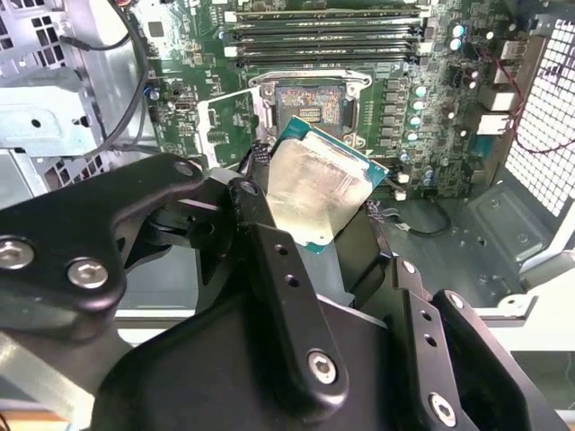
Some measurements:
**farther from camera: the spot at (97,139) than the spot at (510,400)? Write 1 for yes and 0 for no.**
1

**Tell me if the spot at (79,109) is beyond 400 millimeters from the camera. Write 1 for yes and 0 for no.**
0

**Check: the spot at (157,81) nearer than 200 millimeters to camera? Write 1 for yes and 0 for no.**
0

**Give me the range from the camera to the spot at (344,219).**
around 152 millimeters

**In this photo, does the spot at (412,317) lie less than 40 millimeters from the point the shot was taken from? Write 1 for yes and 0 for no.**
0

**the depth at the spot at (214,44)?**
around 283 millimeters

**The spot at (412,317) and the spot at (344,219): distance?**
around 67 millimeters

